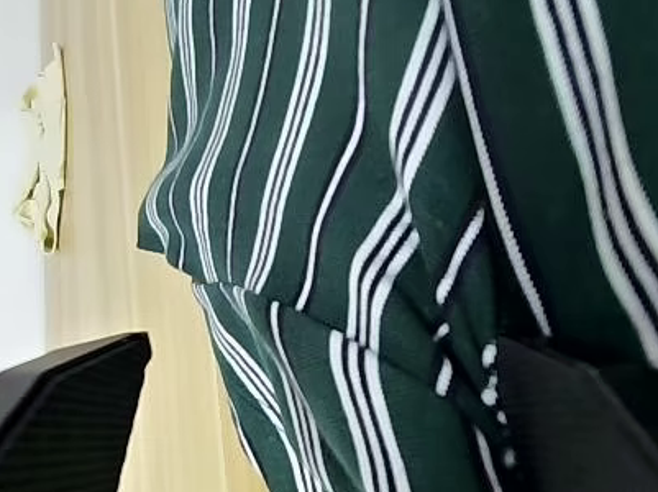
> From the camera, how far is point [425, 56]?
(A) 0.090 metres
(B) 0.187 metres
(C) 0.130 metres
(A)
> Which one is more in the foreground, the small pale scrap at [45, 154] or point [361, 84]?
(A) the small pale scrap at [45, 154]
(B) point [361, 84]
(B)
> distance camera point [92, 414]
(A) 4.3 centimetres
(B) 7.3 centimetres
(B)
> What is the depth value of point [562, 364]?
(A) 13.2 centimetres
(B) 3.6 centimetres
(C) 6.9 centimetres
(C)
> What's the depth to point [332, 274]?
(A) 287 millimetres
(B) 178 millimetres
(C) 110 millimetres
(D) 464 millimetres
(C)
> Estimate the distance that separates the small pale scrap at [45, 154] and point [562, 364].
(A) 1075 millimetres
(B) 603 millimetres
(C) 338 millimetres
(B)
